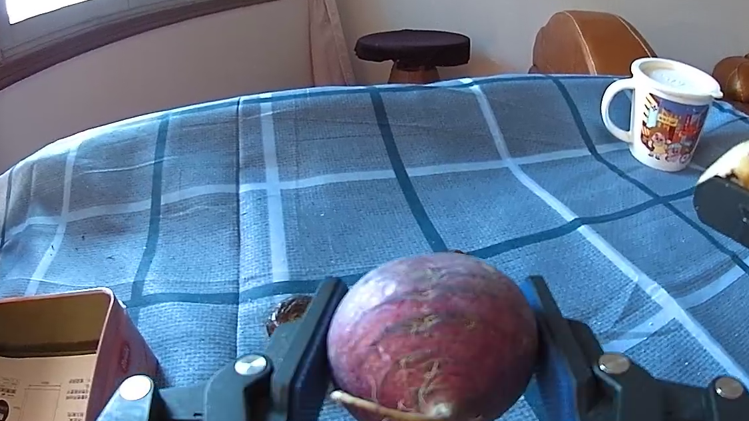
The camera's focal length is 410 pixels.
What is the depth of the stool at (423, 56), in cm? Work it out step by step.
Physical span ≈ 57.1 cm
Opposite edges: (357, 56), (470, 56)
Span in pixels = 470 − 357 = 113 px
Distance from the camera = focal length × physical span ÷ span in pixels = 410 × 57.1 ÷ 113 = 207.2 cm
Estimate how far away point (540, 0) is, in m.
2.160
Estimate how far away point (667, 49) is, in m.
2.127
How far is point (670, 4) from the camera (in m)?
1.992
